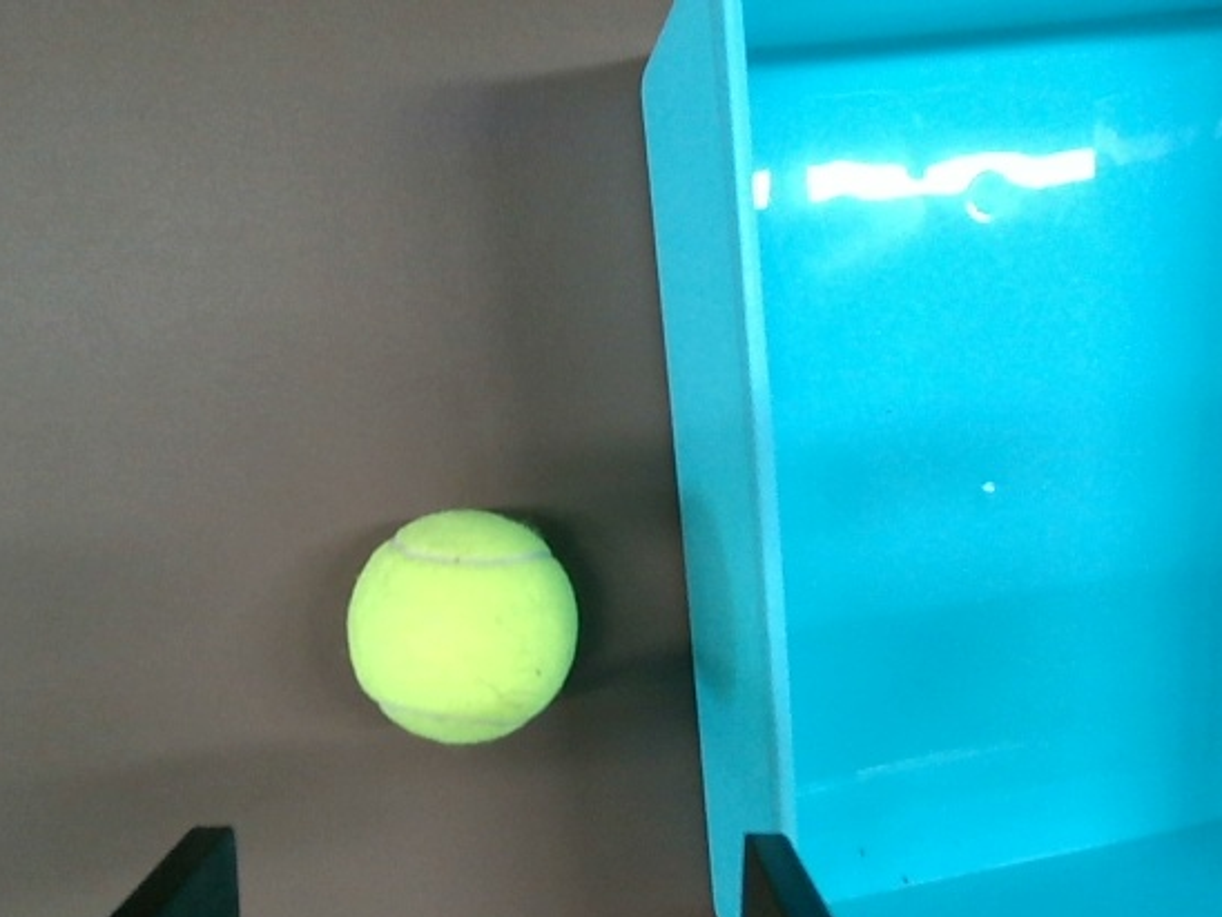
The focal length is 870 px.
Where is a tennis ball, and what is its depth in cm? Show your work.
Pixel: (462, 619)
Endpoints: (377, 704), (547, 550)
Apparent span = √((547 − 377)² + (704 − 550)²) = 229 px
Real span ≈ 6.3 cm
Distance from the camera = focal length × real span / apparent span = 870 × 6.3 / 229 = 23.9 cm
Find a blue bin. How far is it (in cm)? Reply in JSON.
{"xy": [962, 228], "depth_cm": 27.9}
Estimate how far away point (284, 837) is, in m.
0.29
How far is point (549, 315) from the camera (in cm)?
26.7
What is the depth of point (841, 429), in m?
0.29
